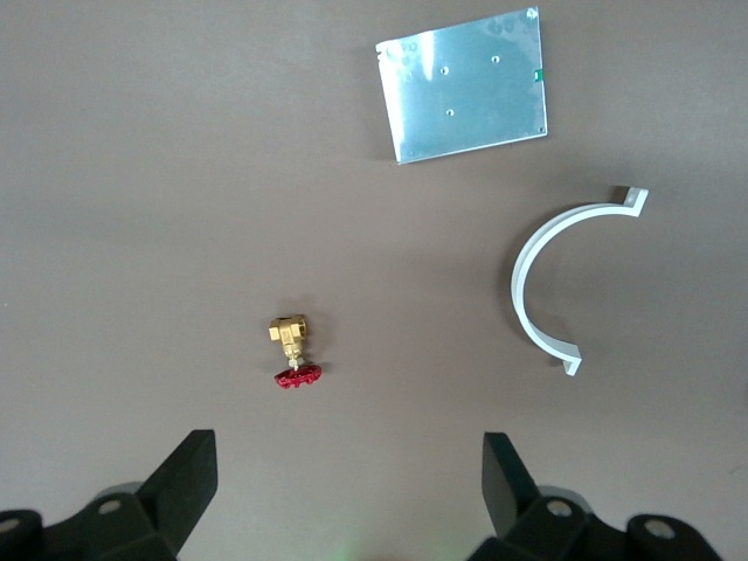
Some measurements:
the silver plate near 463,84 distance from fingertips: 12.7 in
the curved white strip near 567,351 separation from fingertips: 14.7 in
